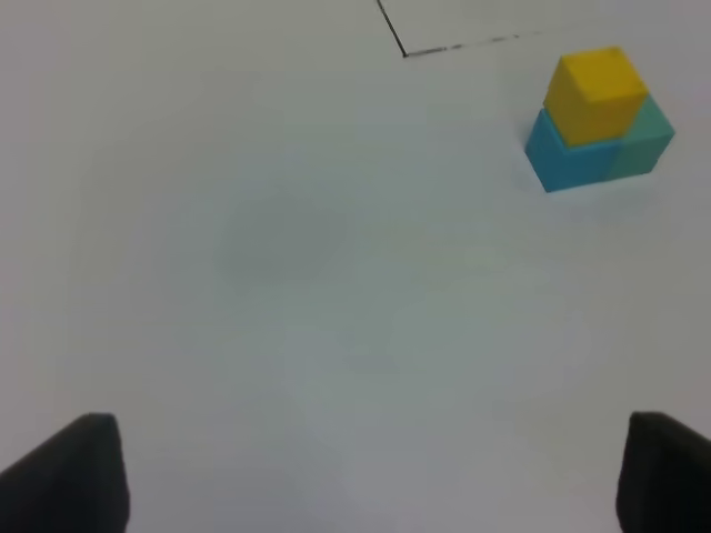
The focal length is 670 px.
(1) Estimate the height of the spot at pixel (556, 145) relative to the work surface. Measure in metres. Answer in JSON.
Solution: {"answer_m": 0.03}
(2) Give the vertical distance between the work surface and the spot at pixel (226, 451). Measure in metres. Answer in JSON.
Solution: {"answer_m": 0.00}
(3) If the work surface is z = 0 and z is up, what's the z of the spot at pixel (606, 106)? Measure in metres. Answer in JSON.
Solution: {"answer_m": 0.07}
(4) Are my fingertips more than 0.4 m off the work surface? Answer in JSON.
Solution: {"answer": false}
